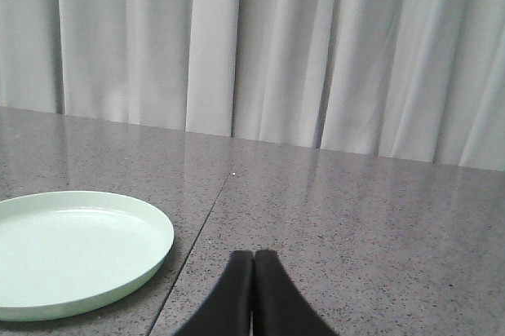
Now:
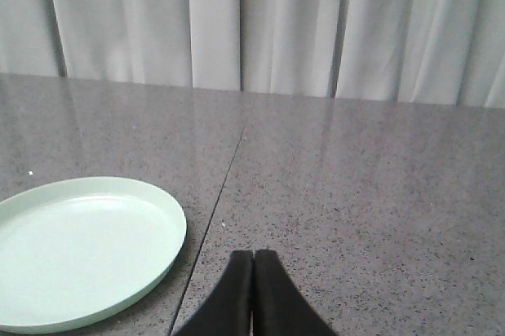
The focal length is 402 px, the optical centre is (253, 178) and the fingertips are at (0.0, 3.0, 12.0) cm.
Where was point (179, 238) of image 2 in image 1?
[166, 247]
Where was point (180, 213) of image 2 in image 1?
[168, 225]
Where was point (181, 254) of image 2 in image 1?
[166, 262]
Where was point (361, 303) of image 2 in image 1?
[343, 315]
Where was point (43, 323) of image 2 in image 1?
[16, 306]
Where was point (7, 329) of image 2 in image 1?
out of view
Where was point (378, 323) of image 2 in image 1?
[360, 333]
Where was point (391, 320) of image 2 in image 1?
[373, 331]
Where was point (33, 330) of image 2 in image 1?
[7, 316]
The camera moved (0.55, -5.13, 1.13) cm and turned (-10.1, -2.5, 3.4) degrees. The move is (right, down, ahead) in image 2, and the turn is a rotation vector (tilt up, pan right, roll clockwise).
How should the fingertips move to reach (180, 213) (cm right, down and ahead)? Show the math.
In image 1: (168, 225)
Lens distortion: small
Corrected for the turn = (168, 225) rotated by (10.1, 2.5, -3.4) degrees = (187, 158)
Parallax in y = 158 - 213 = -55 px
Pixels from centre = 158 - 178 = -20 px
Depth = (focal length * move down - pixels from centre * move ahead) / parallax = (402 * (-5.13) - (-20) * 1.13) / (-55) = (-2062.26 - (-22.6)) / (-55) = -2039.66 / (-55) = 37.1 cm
Right of the camera = (x - centre x) * depth / focal length = (180 - 253) * 37.1 / 402 = -6.7 cm
Down from the camera = (y - centre y) * depth / focal length = (213 - 178) * 37.1 / 402 = 3.2 cm
From the fingertips = (right, down, depth) - fingertips = (-6.7, 3.2, 37.1) - (0.0, 3.0, 12.0) = (-6.7, 0.2, 25.1) cm
Is that point where the fingertips would close? no
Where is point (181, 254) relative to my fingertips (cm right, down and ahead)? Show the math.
In image 1: (166, 262)
Lens distortion: small
Corrected for the turn = (166, 262) rotated by (10.1, 2.5, -3.4) degrees = (189, 194)
Parallax in y = 194 - 254 = -60 px
Pixels from centre = 194 - 178 = 16 px
Depth = (focal length * move down - pixels from centre * move ahead) / parallax = (402 * (-5.13) - 16 * 1.13) / (-60) = (-2062.26 - 18.08) / (-60) = -2080.34 / (-60) = 34.7 cm
Right of the camera = (x - centre x) * depth / focal length = (181 - 253) * 34.7 / 402 = -6.2 cm
Down from the camera = (y - centre y) * depth / focal length = (254 - 178) * 34.7 / 402 = 6.6 cm
From the fingertips = (right, down, depth) - fingertips = (-6.2, 6.6, 34.7) - (0.0, 3.0, 12.0) = (-6.2, 3.6, 22.7) cm
Is that point where the fingertips would close? no
